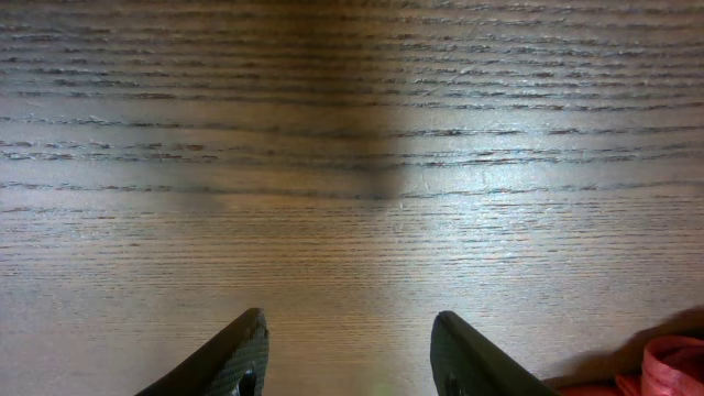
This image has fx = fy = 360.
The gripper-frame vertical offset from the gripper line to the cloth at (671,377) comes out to 0.064 m down.
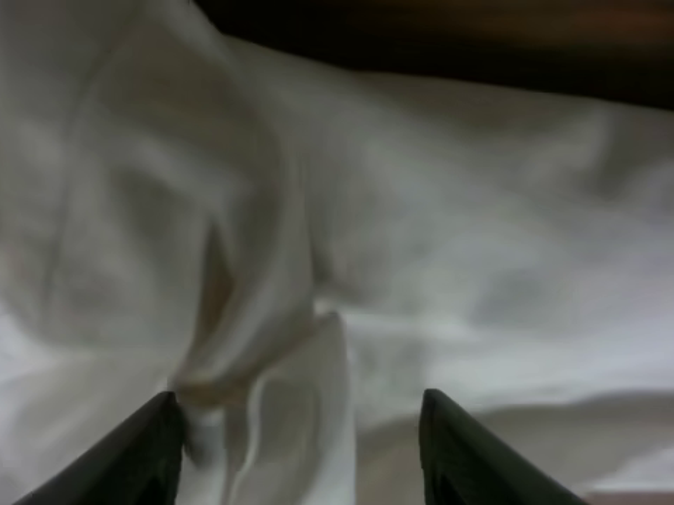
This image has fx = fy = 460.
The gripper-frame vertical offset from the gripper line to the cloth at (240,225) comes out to 0.034 m up.
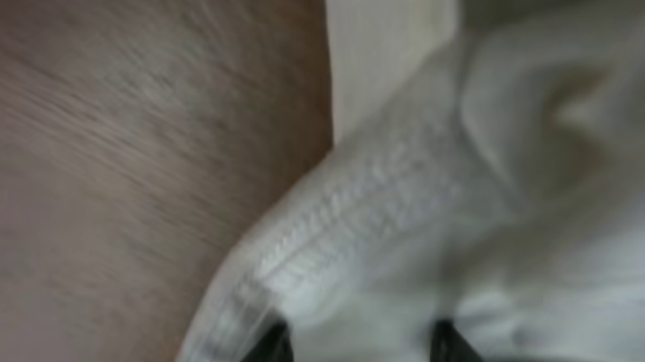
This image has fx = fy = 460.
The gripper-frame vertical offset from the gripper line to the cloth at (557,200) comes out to 0.038 m up.
